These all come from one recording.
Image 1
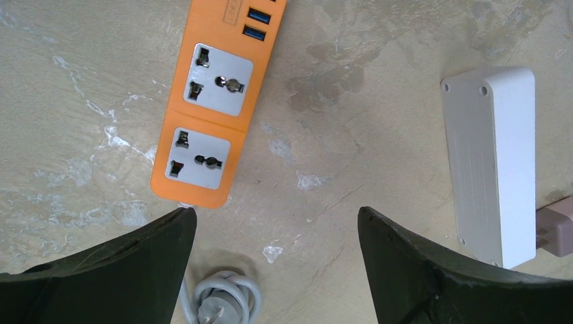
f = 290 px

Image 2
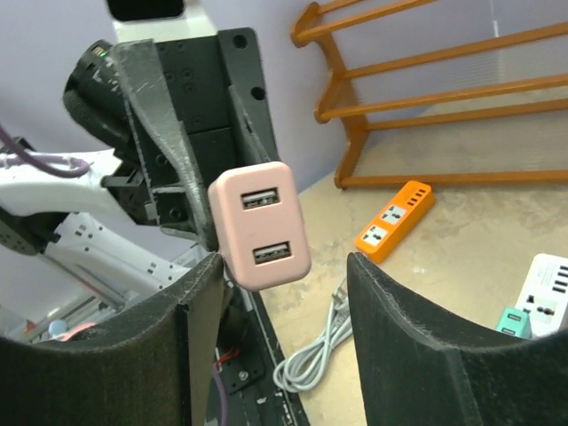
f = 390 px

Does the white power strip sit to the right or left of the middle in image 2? right
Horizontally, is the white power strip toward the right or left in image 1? right
